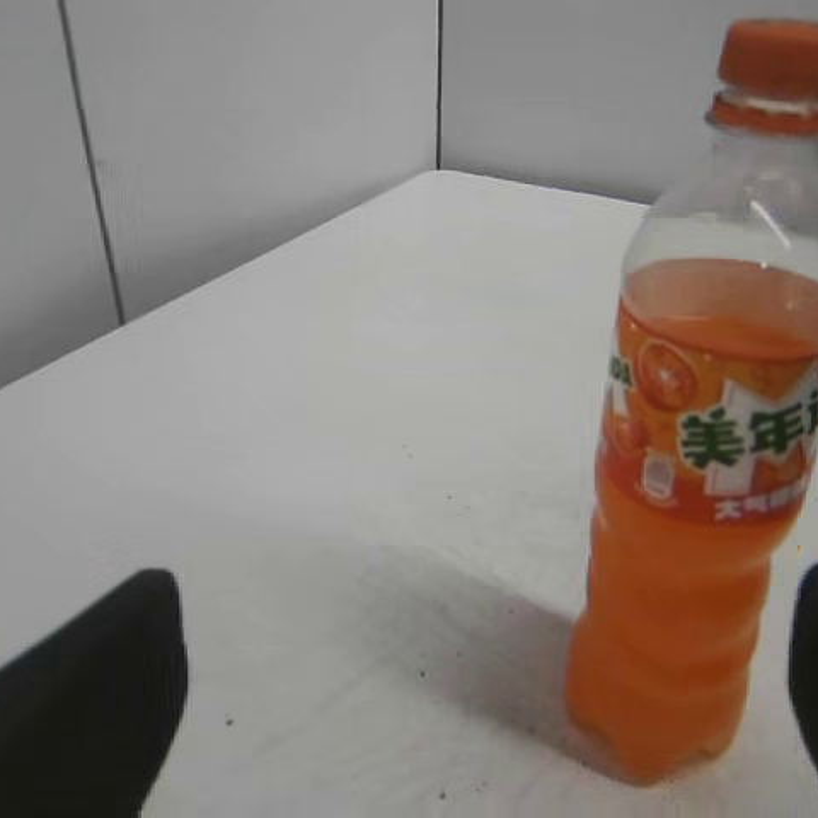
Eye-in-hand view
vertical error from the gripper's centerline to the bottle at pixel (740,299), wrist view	up by 2.1 centimetres
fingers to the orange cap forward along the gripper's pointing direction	11.4 centimetres
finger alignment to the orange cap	right by 6.7 centimetres / up by 7.5 centimetres
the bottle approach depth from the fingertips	9.9 centimetres
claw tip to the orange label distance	11.4 centimetres
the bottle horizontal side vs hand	right
